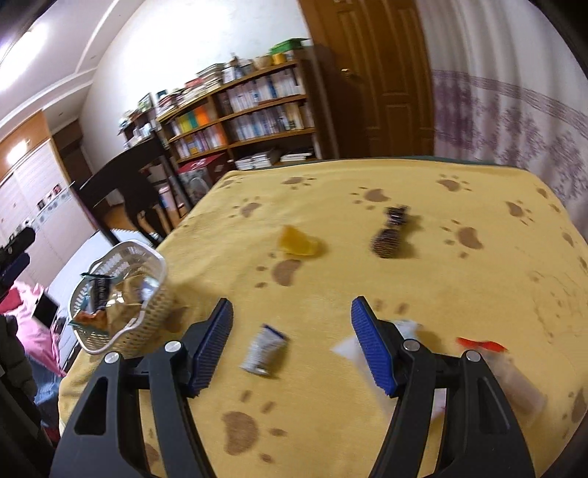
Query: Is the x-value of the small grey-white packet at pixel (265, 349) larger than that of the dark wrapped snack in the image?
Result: No.
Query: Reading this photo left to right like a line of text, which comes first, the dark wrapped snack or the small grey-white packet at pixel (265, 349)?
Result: The small grey-white packet.
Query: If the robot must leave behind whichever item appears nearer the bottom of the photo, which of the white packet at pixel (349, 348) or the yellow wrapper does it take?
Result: The yellow wrapper.
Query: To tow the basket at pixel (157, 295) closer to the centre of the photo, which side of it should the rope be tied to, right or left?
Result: Right.
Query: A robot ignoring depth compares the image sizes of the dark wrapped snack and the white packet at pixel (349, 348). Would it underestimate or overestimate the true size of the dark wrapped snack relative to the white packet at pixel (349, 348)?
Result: Underestimate.
